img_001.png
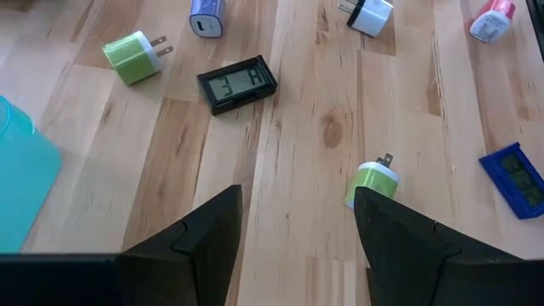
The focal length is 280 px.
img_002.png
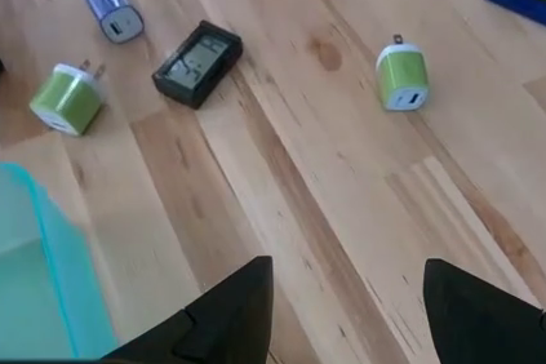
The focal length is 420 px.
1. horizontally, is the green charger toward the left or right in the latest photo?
Right.
